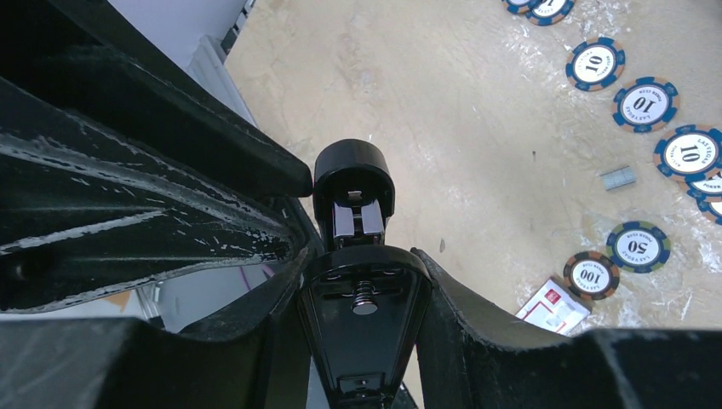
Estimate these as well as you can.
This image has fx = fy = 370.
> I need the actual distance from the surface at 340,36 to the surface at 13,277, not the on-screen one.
0.413 metres
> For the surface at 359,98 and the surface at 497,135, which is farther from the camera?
the surface at 359,98
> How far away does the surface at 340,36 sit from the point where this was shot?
0.439 metres
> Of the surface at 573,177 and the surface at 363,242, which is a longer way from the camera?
the surface at 573,177
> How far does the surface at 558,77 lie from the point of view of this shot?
0.304 metres
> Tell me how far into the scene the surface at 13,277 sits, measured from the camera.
0.099 metres
